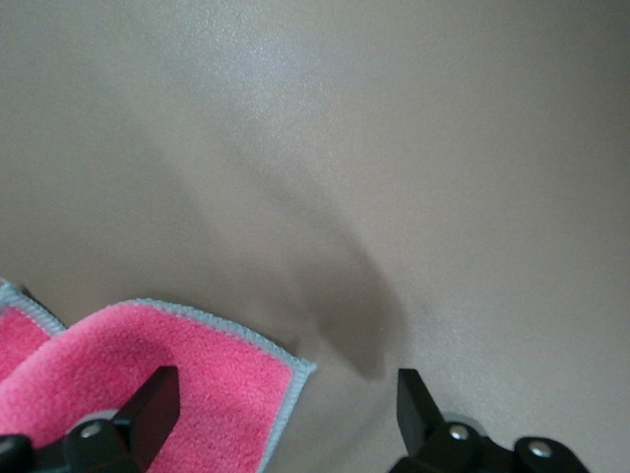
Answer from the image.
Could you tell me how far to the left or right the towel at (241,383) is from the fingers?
Left 21 mm.
